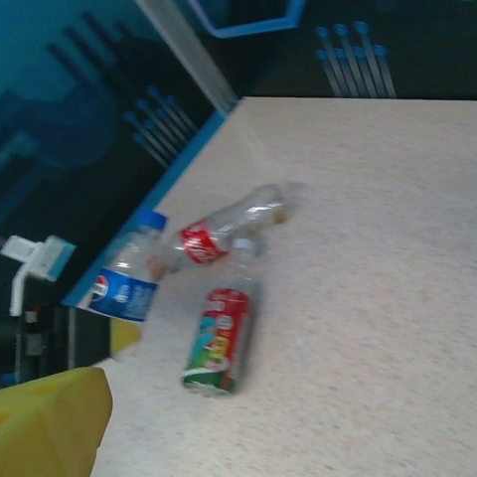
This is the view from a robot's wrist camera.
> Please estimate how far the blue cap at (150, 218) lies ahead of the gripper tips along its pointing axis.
approximately 30.6 cm
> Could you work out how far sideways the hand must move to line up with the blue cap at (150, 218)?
15.5 cm left
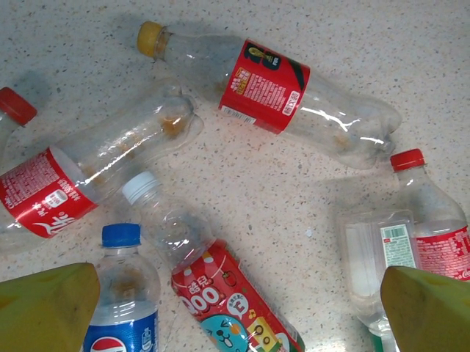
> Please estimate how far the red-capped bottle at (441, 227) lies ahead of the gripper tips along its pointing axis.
approximately 15.2 cm
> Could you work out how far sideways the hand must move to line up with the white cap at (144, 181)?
8.0 cm left
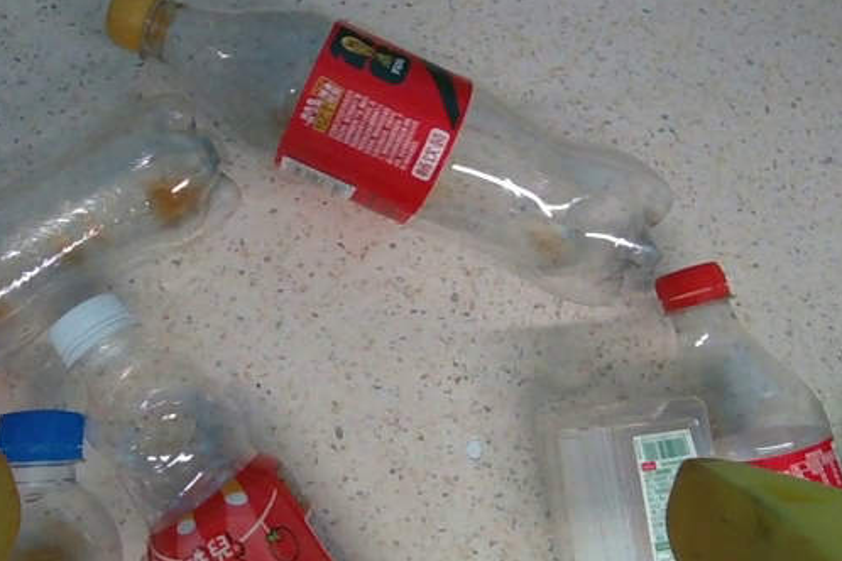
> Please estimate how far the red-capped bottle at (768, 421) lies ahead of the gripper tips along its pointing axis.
approximately 15.0 cm
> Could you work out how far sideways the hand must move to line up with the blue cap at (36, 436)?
10.7 cm left
